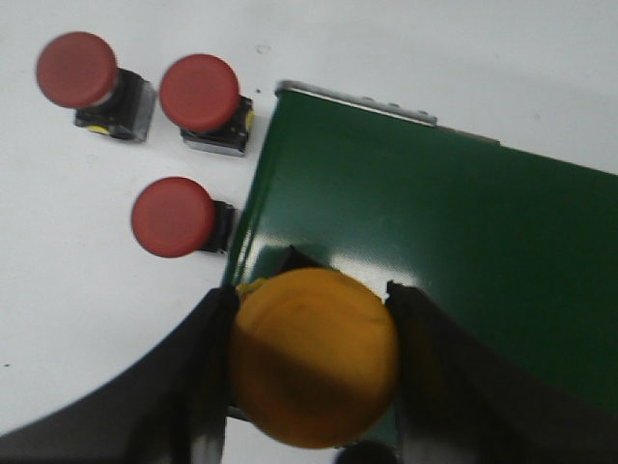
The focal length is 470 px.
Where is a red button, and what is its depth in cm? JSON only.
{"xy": [172, 217], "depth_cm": 21.9}
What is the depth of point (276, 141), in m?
0.231
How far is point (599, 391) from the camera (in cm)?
21.9
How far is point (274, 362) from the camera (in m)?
0.104
